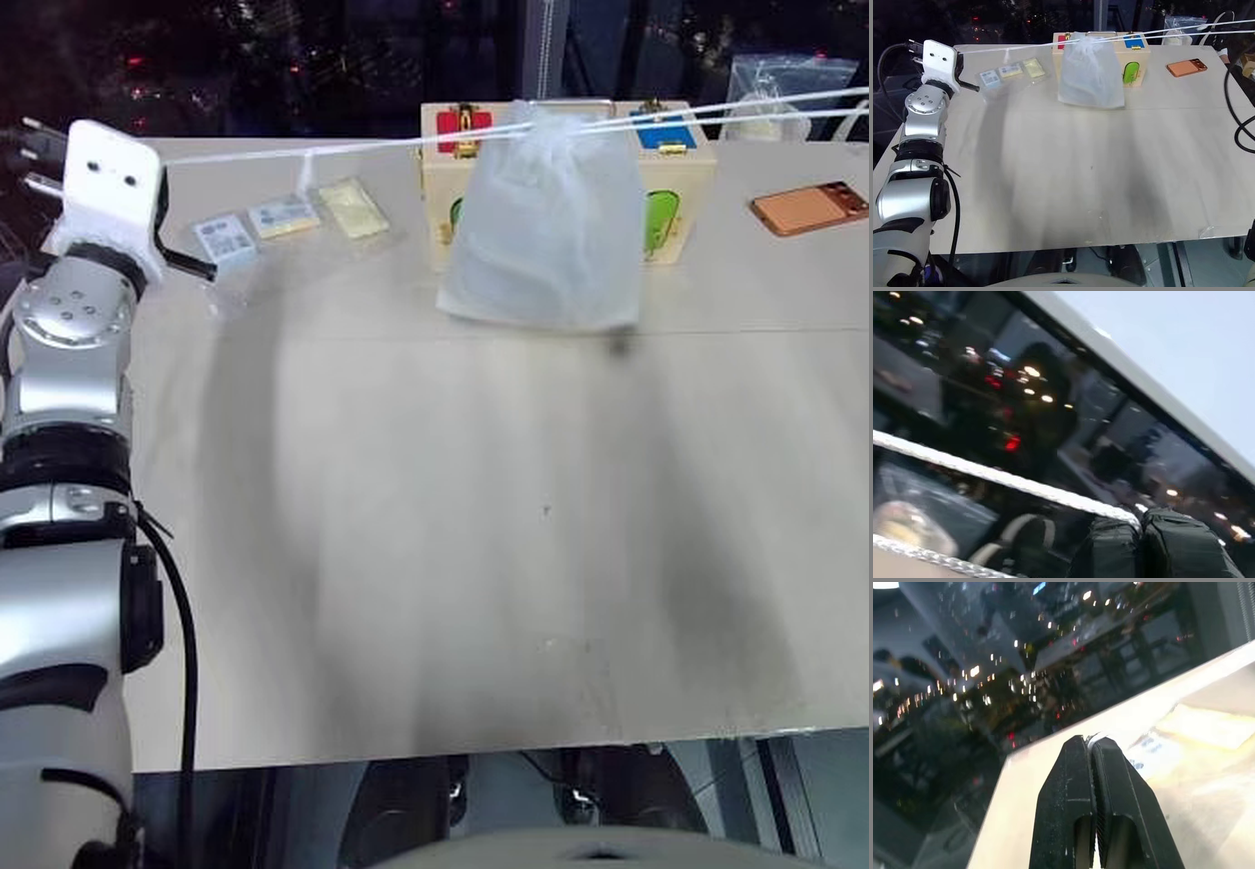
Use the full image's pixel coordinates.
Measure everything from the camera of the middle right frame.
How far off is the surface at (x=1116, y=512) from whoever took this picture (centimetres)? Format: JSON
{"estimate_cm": 9.5}
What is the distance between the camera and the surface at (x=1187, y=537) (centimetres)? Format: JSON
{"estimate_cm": 7.4}
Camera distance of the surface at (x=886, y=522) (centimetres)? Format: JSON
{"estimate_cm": 84.8}
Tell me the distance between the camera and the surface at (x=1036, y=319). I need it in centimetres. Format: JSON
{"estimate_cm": 99.3}
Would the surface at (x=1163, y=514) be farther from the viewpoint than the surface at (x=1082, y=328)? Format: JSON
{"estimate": false}
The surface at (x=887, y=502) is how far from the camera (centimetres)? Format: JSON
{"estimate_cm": 88.9}
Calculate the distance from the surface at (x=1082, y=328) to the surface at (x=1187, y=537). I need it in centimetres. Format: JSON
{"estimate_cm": 96.6}
